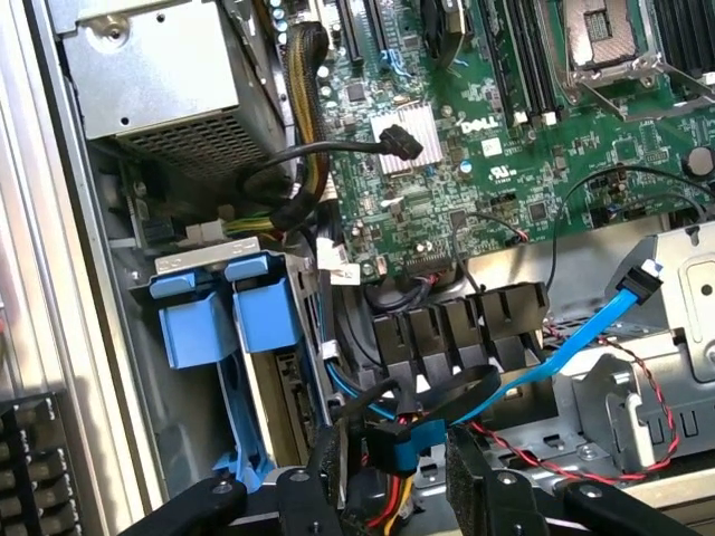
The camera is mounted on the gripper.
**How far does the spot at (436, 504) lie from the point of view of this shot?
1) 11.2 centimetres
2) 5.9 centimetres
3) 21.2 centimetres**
3

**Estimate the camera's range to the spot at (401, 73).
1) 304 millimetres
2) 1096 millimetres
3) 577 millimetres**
1

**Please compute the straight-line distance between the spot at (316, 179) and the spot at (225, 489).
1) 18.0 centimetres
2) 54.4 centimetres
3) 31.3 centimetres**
1

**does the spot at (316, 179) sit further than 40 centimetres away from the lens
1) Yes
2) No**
2

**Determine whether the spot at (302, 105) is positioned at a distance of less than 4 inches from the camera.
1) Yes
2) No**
2

